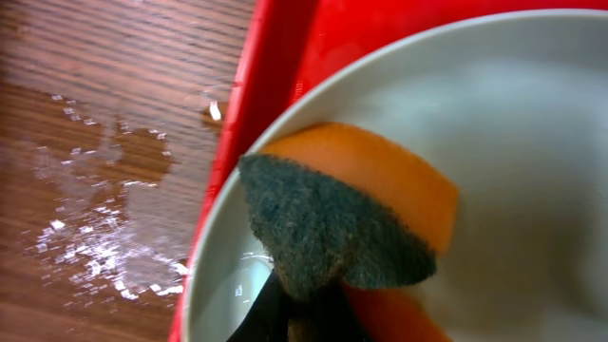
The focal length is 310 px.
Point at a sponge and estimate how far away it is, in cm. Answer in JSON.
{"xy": [351, 214], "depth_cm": 8.2}
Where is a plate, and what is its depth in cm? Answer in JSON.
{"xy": [532, 190], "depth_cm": 9.6}
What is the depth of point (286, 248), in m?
0.077
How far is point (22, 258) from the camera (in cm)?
11.8
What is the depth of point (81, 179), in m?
0.111
